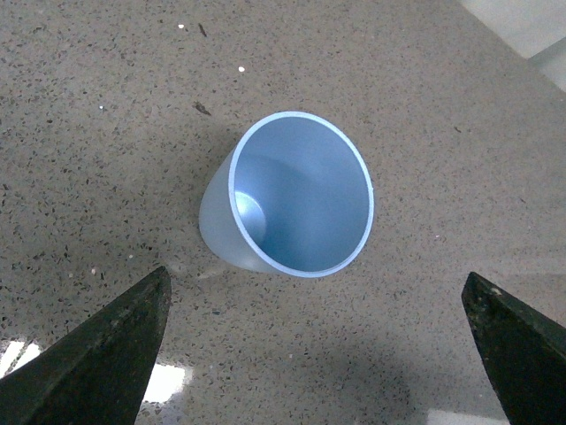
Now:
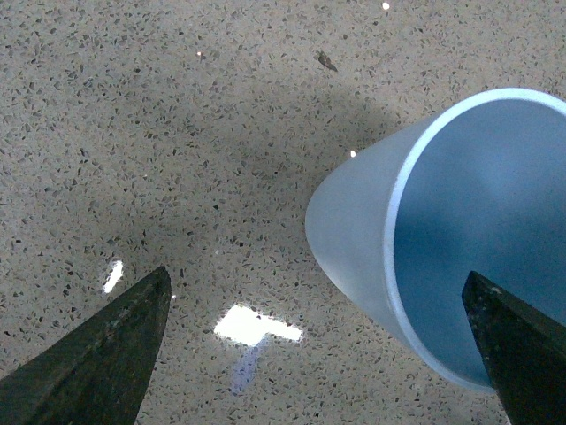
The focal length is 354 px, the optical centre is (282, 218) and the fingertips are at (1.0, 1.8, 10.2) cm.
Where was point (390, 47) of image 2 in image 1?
[248, 97]
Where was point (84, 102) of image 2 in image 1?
[4, 147]
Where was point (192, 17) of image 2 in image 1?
[93, 81]
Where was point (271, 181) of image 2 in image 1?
[169, 198]
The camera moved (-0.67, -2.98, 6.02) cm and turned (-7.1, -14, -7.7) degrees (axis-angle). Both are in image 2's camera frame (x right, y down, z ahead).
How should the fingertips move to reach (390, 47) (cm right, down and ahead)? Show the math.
Same point in image 1: (248, 97)
Lens distortion: small
Corrected for the turn = (248, 97) rotated by (7.1, 14, 7.7) degrees = (356, 46)
Shift in x = 356 − 390 = -34 px
Pixels from centre = 356 − 282 = 74 px
Depth = (focal length × move right − pixels from centre × move ahead) / shift = (354 × (-0.67) − 74 × 6.02) / (-34) = (-237.18 − 445.48) / (-34) = -682.66 / (-34) = 20.1 cm
Right of the camera = (x − centre x) × depth / focal length = (390 − 282) × 20.1 / 354 = 6.1 cm
Down from the camera = (y − centre y) × depth / focal length = (47 − 218) × 20.1 / 354 = -9.7 cm
Offset = (right, down, depth) − fingertips = (6.1, -9.7, 20.1) − (1.0, 1.8, 10.2) = (5.1, -11.5, 9.9) cm
If I closed now, would that point be between the fingertips? no
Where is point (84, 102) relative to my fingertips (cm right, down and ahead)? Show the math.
Same point in image 1: (4, 147)
Lens distortion: small
Corrected for the turn = (4, 147) rotated by (7.1, 14, 7.7) degrees = (129, 85)
Shift in x = 129 − 84 = 45 px
Pixels from centre = 129 − 282 = -153 px
Depth = (focal length × move right − pixels from centre × move ahead) / shift = (354 × (-0.67) − (-153) × 6.02) / 45 = (-237.18 − (-921.06)) / 45 = 683.88 / 45 = 15.2 cm
Right of the camera = (x − centre x) × depth / focal length = (84 − 282) × 15.2 / 354 = -8.5 cm
Down from the camera = (y − centre y) × depth / focal length = (102 − 218) × 15.2 / 354 = -5.0 cm
Offset = (right, down, depth) − fingertips = (-8.5, -5.0, 15.2) − (1.0, 1.8, 10.2) = (-9.5, -6.8, 5.0) cm
If I closed now, would that point be between the fingertips? no
